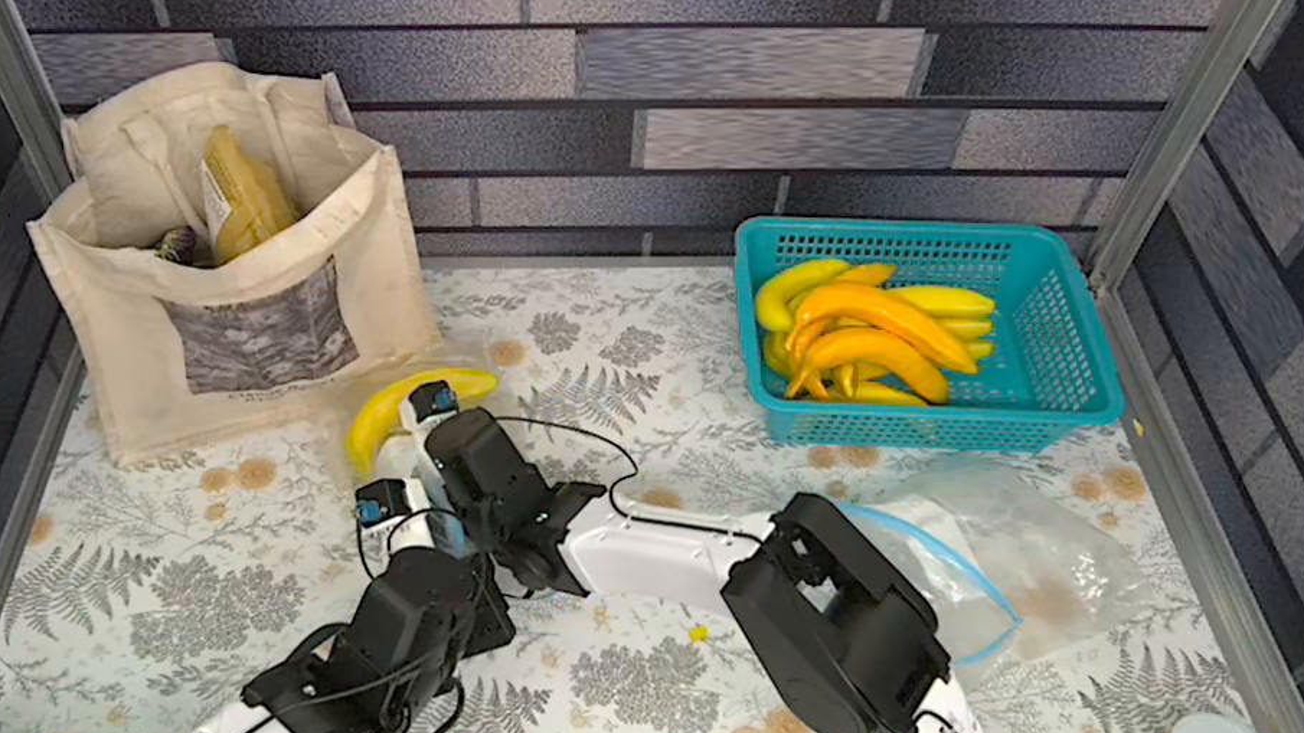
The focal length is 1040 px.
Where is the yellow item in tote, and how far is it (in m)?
(260, 203), 0.956 m
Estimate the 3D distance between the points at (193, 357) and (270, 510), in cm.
17.2
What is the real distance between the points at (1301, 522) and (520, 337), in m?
0.768
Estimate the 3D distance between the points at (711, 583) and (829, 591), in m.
0.081
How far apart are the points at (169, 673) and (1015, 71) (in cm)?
101.3
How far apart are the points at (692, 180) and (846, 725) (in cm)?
71.1
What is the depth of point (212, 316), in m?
0.883
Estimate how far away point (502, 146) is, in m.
1.152
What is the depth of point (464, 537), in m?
0.863
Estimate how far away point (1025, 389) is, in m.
1.110
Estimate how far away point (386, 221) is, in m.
0.954
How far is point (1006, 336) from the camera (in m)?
1.162
